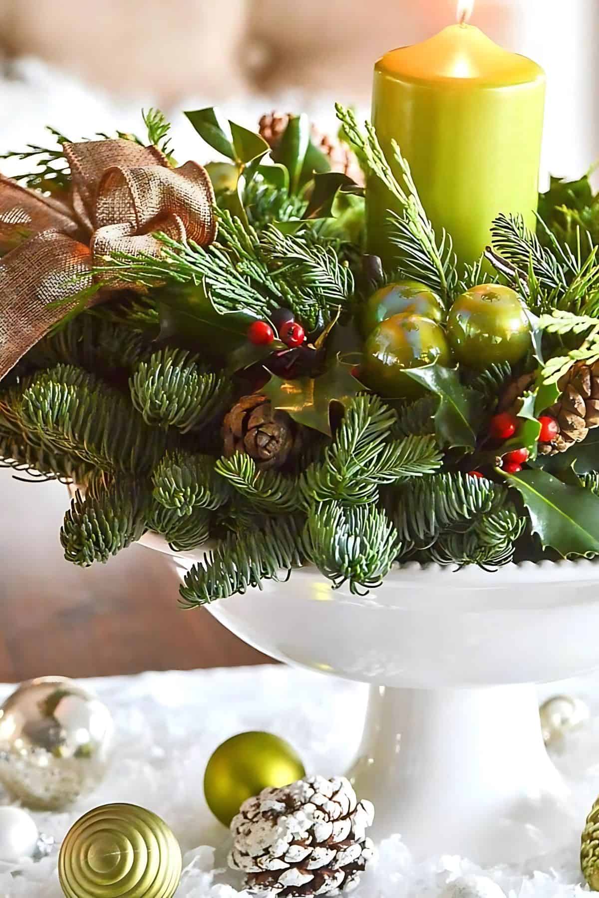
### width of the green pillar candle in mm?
73

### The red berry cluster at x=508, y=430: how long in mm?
40

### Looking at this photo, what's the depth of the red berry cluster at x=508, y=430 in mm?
699

